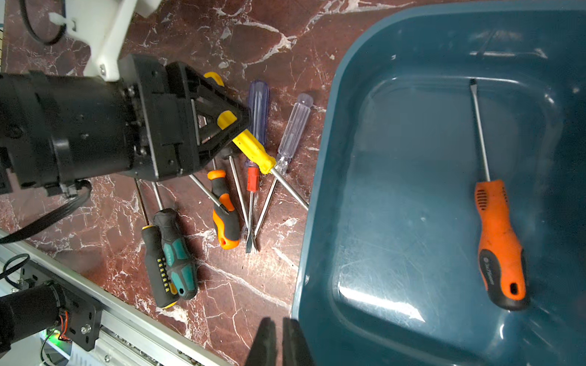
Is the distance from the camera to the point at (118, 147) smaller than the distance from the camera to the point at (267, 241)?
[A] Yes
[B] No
A
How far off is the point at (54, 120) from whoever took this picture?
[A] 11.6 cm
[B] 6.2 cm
A
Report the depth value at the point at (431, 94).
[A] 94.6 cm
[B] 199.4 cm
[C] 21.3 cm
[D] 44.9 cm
C
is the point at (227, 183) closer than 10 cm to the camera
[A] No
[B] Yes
A
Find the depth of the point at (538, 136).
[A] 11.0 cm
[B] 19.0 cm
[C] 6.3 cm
B
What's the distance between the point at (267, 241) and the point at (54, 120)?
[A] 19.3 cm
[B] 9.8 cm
A
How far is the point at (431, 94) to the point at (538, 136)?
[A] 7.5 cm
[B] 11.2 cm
A
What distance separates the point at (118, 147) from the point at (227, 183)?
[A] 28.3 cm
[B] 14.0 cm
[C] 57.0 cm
B
